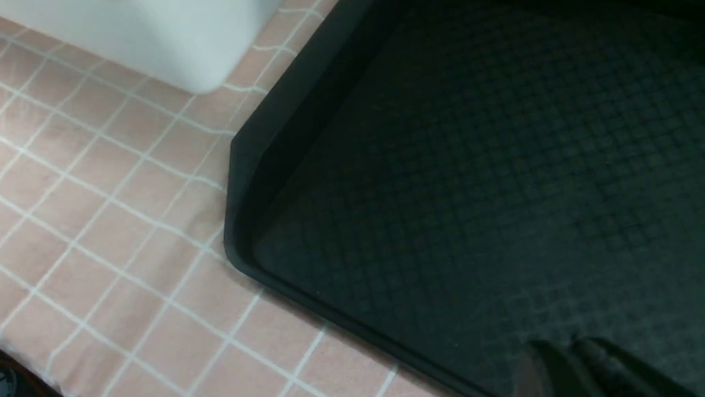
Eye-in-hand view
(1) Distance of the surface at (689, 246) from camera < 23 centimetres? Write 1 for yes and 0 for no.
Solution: 0
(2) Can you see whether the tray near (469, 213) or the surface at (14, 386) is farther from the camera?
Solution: The surface at (14, 386).
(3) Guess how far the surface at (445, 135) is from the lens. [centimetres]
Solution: 41.6 centimetres.
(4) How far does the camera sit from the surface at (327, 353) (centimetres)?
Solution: 35.5 centimetres.
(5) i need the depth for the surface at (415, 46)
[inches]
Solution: 18.0 inches.
